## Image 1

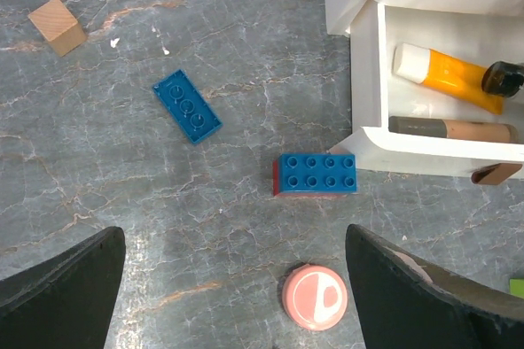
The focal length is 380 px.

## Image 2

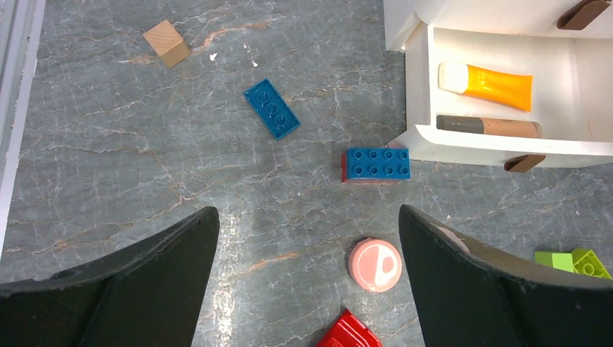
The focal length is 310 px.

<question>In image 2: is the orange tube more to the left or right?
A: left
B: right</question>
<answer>B</answer>
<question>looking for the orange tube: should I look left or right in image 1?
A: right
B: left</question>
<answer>A</answer>
